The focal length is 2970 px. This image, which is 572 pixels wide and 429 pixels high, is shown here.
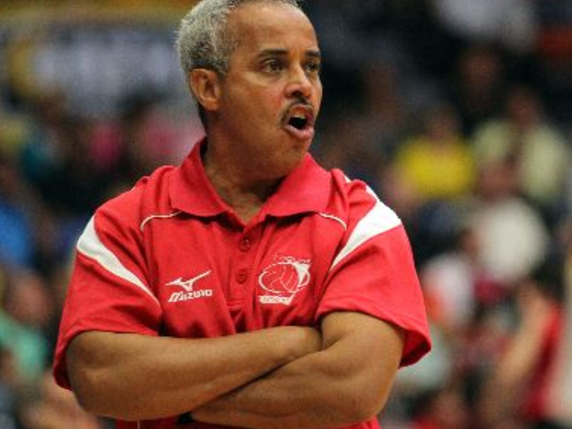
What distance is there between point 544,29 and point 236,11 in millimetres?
15389

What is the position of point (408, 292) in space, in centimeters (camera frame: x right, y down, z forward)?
(29, 18, 695)

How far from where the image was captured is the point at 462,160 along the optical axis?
2034 centimetres

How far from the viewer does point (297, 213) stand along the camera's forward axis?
705cm

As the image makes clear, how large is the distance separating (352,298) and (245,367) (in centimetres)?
32

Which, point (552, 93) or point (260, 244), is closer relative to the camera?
point (260, 244)

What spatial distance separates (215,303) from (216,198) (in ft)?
1.25

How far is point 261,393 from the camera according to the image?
21.7 feet

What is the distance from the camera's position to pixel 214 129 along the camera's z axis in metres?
7.34

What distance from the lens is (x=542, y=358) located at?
1795 centimetres

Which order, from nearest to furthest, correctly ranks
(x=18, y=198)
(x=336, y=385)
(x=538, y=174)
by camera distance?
(x=336, y=385), (x=18, y=198), (x=538, y=174)

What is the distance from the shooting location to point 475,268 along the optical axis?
18633mm

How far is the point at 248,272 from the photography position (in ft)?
22.7

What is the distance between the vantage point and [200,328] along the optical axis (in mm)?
6854

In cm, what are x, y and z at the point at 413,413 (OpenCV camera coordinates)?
(75, 117, 1744)

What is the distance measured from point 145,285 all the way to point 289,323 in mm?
362

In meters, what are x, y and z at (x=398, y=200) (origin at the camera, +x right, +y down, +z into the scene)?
(0.73, -0.09, 19.18)

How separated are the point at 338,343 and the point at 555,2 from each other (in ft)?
52.1

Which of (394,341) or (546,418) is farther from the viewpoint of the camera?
(546,418)

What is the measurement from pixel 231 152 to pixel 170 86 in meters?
11.7

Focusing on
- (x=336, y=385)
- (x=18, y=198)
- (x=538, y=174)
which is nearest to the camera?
(x=336, y=385)

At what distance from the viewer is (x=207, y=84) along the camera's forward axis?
23.7 feet

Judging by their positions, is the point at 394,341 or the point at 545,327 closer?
the point at 394,341
